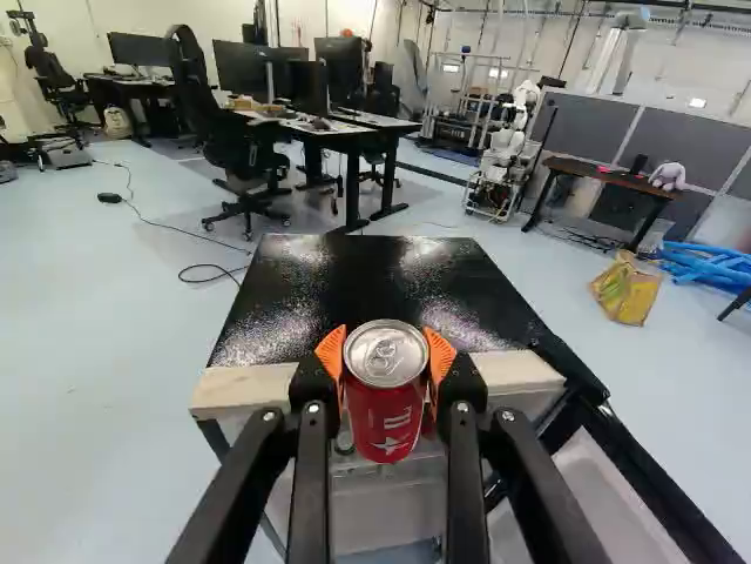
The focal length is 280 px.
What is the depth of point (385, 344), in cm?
17.4
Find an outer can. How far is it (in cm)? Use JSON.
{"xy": [384, 351], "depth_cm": 17.0}
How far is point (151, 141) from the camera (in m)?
4.168
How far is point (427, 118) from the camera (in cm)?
506.8
